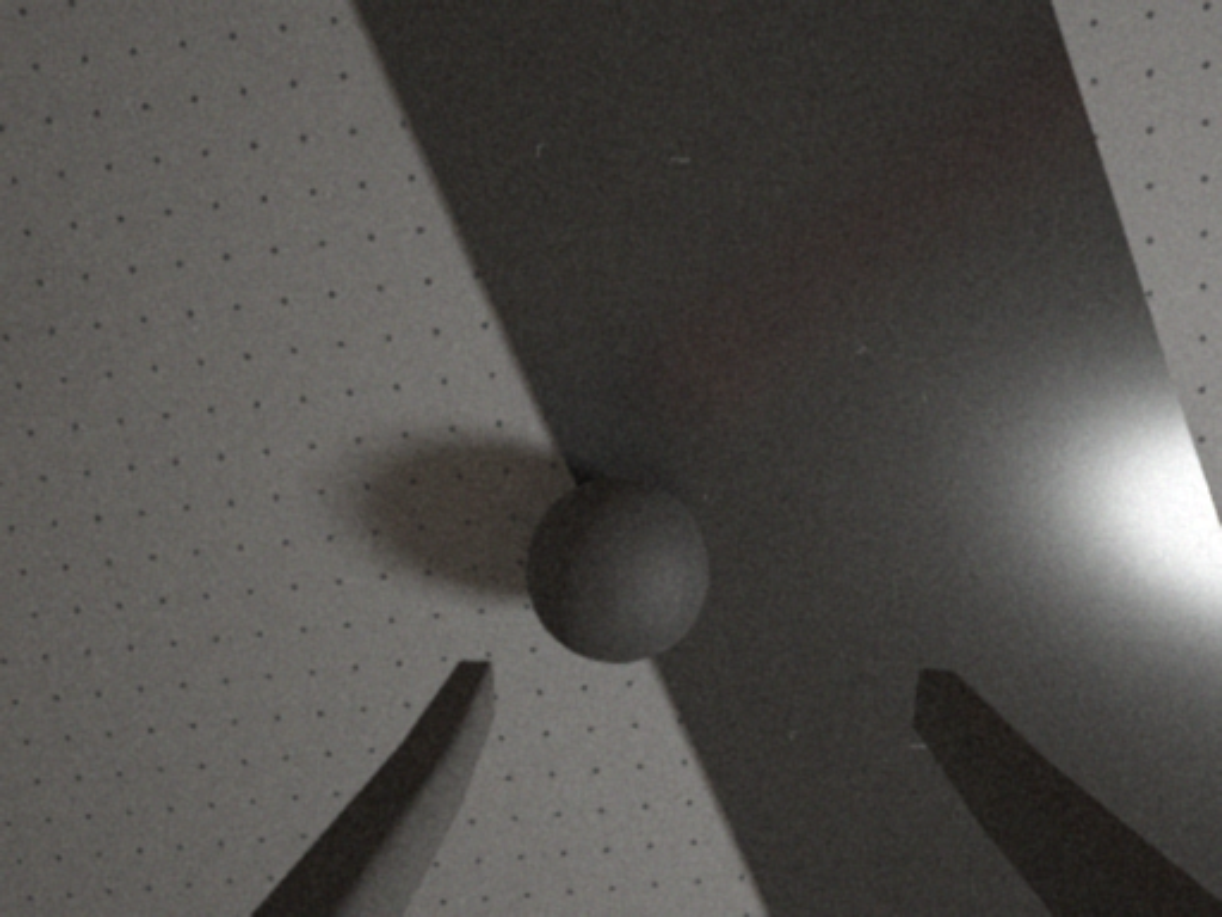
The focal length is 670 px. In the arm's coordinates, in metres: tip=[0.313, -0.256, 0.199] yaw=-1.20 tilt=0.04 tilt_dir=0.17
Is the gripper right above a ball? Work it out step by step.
Ball: pixel (616, 571)
Where the gripper would land: (664, 497)
Offset right in the picture ≈ -0.016 m
Offset up in the picture ≈ -0.019 m
Picture right, in the arm's axes = (cos(yaw), sin(yaw)) = (cos(-1.20), sin(-1.20)) = (0.362, -0.932)
Picture up, in the arm's axes = (-sin(yaw), cos(yaw)) = (0.932, 0.362)
Move = offset right · picture right + offset up · picture up = -0.016 · (0.362, -0.932) + (-0.019) · (0.932, 0.362) = (-0.024, 0.008) m
Target = tip + move = (0.313, -0.256) + (-0.024, 0.008) = (0.289, -0.248) m
Distance to move = √((-0.024)² + 0.008²) = 0.025 m
Lined up (within 0.02 m)? 0.025 ≥ 0.02, so no
